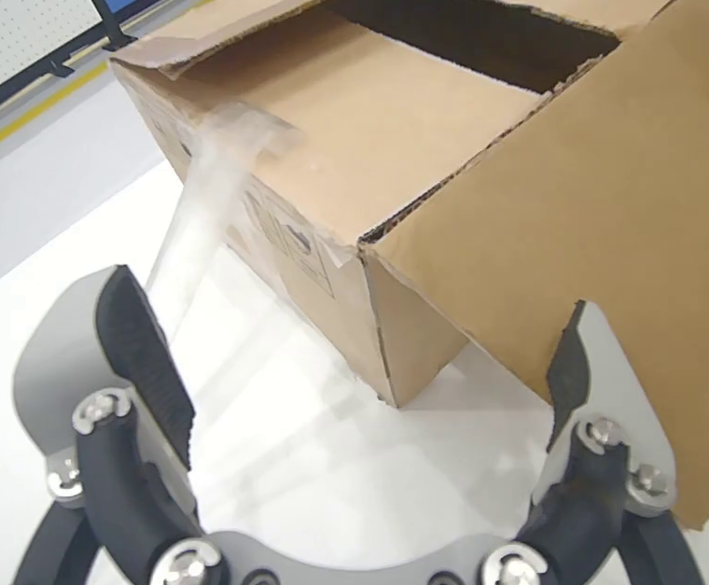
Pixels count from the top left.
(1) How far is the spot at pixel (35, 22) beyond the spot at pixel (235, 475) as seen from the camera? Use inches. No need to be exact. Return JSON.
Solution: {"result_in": 61}
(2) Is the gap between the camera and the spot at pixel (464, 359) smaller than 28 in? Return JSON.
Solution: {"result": true}
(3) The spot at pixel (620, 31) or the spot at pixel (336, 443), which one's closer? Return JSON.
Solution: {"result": "spot at pixel (620, 31)"}
